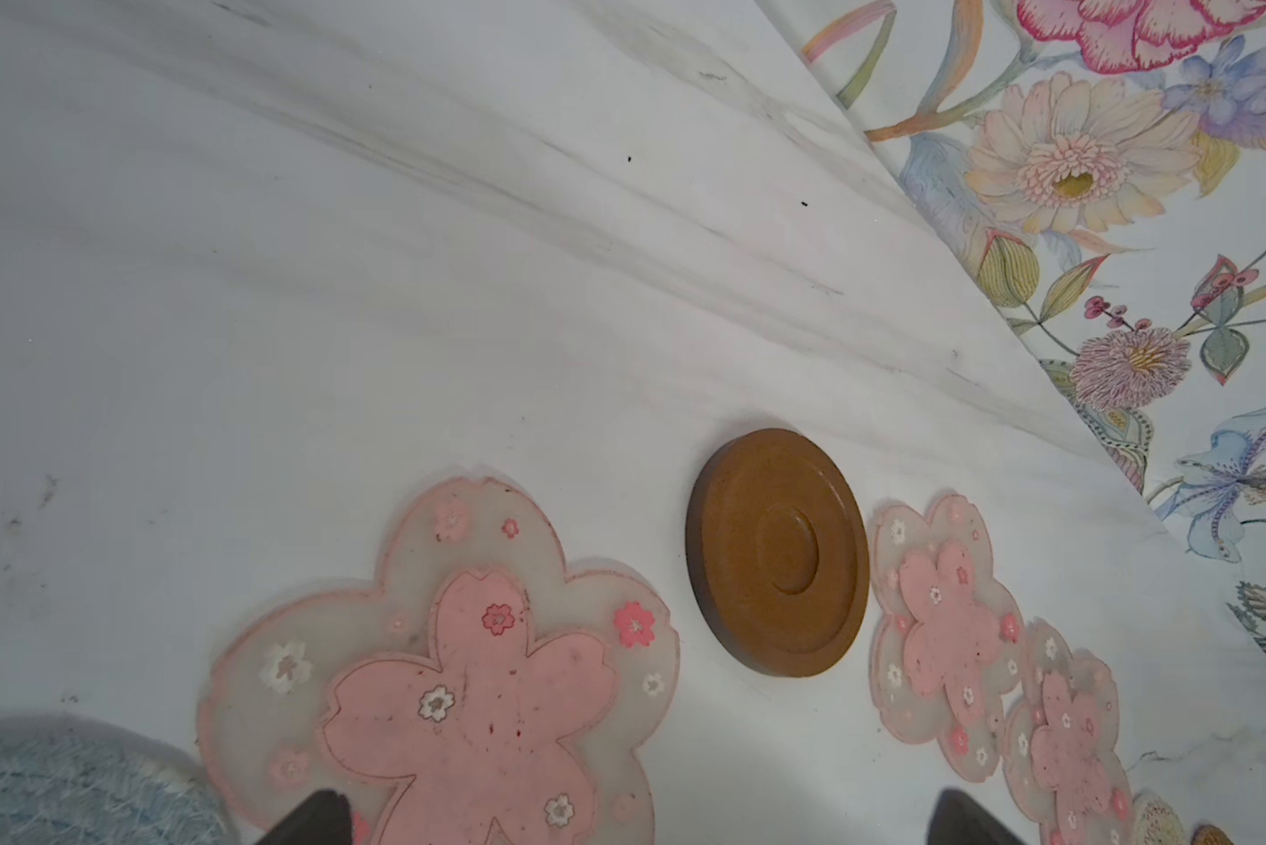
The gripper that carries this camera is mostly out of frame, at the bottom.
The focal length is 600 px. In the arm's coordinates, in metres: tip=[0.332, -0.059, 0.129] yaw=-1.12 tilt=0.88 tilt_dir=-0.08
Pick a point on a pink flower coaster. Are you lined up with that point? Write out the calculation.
Pink flower coaster: at (462, 693)
Where the gripper would land, going straight down: (437, 749)
Offset right in the picture ≈ 0.007 m
Offset up in the picture ≈ 0.016 m
Picture right, in the arm's axes = (cos(yaw), sin(yaw)) = (cos(-1.12), sin(-1.12)) = (0.436, -0.900)
Picture up, in the arm's axes = (-sin(yaw), cos(yaw)) = (0.900, 0.436)
Move = offset right × picture right + offset up × picture up = 0.007 × (0.436, -0.900) + 0.016 × (0.900, 0.436) = (0.017, 0.001) m
Target = tip + move = (0.332, -0.059) + (0.017, 0.001) = (0.349, -0.058) m
Length of the move = √(0.017² + 0.001²) = 0.017 m
Lined up (within 0.02 m)? 0.017 < 0.02, so yes
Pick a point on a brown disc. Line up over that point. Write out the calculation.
Brown disc: at (776, 540)
Where the gripper would land, going straight down: (437, 749)
Offset right in the picture ≈ 0.147 m
Offset up in the picture ≈ 0.074 m
Picture right, in the arm's axes = (cos(yaw), sin(yaw)) = (cos(-1.12), sin(-1.12)) = (0.436, -0.900)
Picture up, in the arm's axes = (-sin(yaw), cos(yaw)) = (0.900, 0.436)
Move = offset right × picture right + offset up × picture up = 0.147 × (0.436, -0.900) + 0.074 × (0.900, 0.436) = (0.131, -0.100) m
Target = tip + move = (0.332, -0.059) + (0.131, -0.100) = (0.463, -0.159) m
Length of the move = √(0.131² + (-0.100)²) = 0.165 m
Lined up to begin with (within 0.02 m)? 0.165 ≥ 0.02, so no
